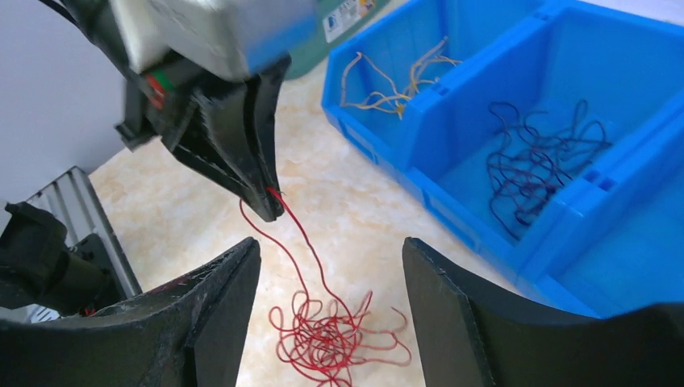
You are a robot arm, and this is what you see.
quick check: pixel (379, 297) or pixel (168, 161) closer to cam? pixel (379, 297)
Give the 3D distance separating pixel (139, 151) and pixel (283, 348). Give it in millimeters. Just the number. 461
Which is closest to the camera between pixel (298, 108) and pixel (519, 317)? pixel (519, 317)
What distance is there between pixel (379, 297) and pixel (316, 194), in millimeters? Just the number. 157
